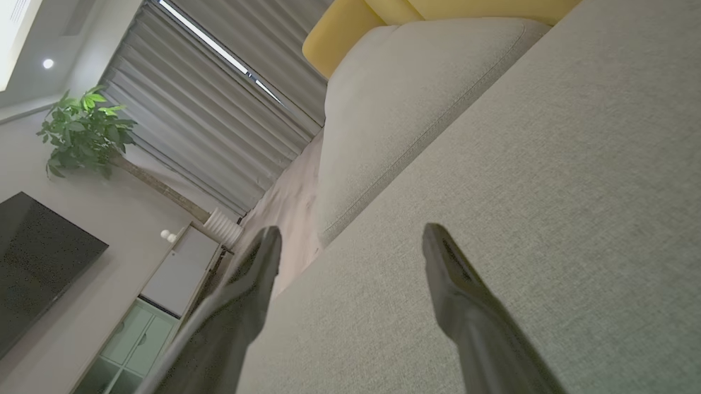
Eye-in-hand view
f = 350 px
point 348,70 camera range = 1.80 metres
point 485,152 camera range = 0.32 metres
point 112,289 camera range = 2.57 metres
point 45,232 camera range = 2.42 metres
